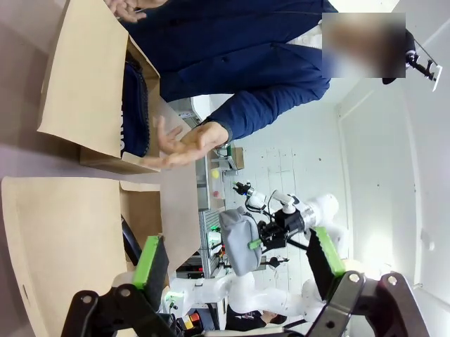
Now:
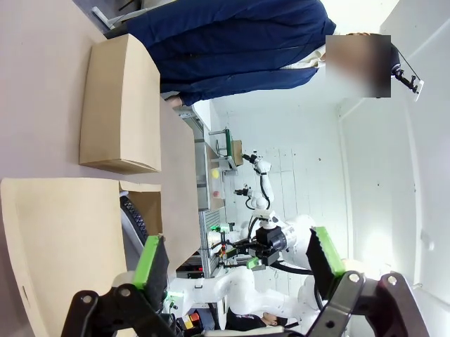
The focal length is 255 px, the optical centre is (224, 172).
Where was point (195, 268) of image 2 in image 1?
[195, 268]
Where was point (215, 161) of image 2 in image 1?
[215, 161]
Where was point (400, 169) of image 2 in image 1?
[400, 169]
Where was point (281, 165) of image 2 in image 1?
[281, 165]
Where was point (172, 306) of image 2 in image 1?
[172, 306]
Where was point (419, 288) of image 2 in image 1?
[419, 288]
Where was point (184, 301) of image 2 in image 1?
[184, 301]
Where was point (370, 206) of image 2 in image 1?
[370, 206]
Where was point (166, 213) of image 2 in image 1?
[166, 213]
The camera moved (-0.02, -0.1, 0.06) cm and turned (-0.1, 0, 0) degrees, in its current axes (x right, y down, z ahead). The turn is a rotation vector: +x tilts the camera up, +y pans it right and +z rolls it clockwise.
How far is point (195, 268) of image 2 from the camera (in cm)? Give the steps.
Same point in image 1: (195, 268)
Lens distortion: too large to triangulate
Depth ≈ 228.8 cm
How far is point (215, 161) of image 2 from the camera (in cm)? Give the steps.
Same point in image 1: (215, 161)
Lens distortion: small
Without the rotation = (215, 161) rotated by (0.1, 0, 0) degrees = (215, 161)
Shift in x = 215 - 215 = 0 px, too small to triangulate
Depth ≈ 220.5 cm
